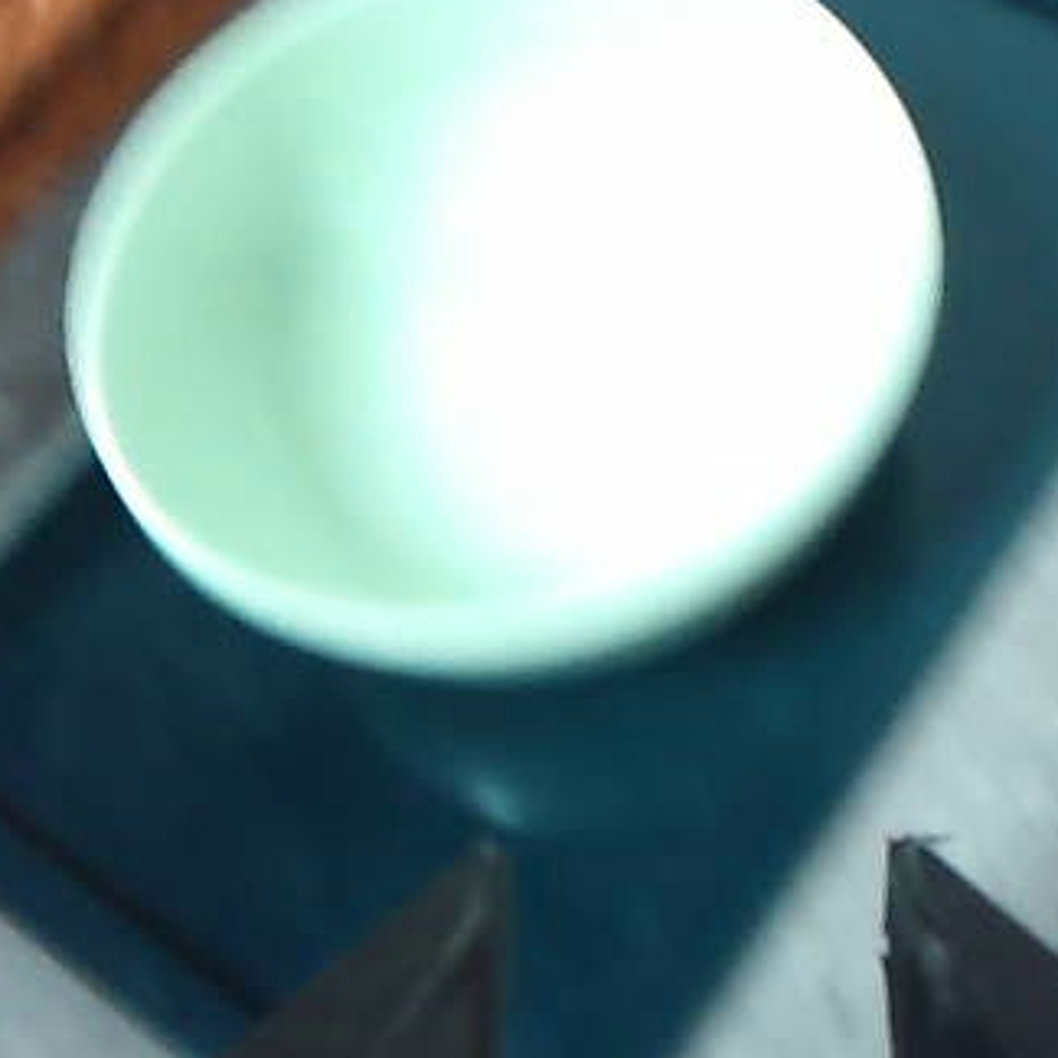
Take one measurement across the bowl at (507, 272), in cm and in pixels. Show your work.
Actual size ≈ 13.2 cm
Edges: (126, 501), (893, 92)
Apparent size = √((893 - 126)² + (501 - 92)²) = 869 px
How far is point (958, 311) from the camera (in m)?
0.28
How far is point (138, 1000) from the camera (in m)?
0.24
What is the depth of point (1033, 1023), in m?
0.09
